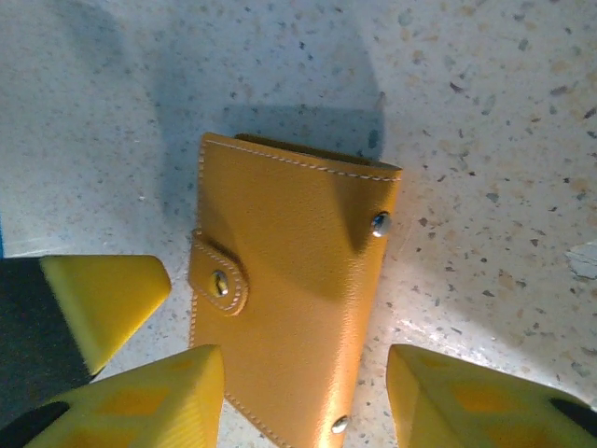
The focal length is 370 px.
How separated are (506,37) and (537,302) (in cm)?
6.6

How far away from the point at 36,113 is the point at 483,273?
31.6 centimetres

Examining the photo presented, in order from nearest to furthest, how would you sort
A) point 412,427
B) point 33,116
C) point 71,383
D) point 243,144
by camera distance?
1. point 412,427
2. point 71,383
3. point 243,144
4. point 33,116

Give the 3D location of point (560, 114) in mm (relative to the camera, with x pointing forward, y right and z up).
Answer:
(83, 60, 26)

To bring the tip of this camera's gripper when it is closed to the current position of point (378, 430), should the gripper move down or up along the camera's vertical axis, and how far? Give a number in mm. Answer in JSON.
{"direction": "down", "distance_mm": 38}

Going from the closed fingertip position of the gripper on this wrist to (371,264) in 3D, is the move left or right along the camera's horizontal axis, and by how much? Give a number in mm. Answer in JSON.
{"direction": "right", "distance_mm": 19}

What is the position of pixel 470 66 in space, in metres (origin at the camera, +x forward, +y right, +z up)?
(0.093, 0.044, 0.041)

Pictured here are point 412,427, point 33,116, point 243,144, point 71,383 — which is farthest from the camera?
point 33,116

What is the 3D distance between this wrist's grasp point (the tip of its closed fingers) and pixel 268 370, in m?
0.04

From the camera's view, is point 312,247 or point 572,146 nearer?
point 572,146

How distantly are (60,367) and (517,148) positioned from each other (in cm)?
13.0

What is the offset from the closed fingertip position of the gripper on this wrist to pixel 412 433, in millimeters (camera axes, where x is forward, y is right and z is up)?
(-19, 22, -8)

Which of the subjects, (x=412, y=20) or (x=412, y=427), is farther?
(x=412, y=20)

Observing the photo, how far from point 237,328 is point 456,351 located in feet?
0.25

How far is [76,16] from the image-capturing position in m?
0.21

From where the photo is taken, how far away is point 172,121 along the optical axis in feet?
0.56

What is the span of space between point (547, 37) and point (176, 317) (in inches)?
7.58

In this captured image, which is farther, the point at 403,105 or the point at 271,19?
the point at 271,19

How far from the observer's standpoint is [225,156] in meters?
0.13

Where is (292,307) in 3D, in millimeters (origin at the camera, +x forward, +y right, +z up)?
(118, -2, -26)

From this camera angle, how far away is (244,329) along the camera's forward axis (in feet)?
0.45

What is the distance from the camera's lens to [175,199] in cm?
18.0

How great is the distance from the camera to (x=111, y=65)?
0.642ft

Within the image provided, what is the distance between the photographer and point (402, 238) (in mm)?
112

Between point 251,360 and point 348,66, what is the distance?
0.11 meters

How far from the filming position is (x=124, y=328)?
0.11m

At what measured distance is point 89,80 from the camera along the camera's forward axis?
0.21 metres
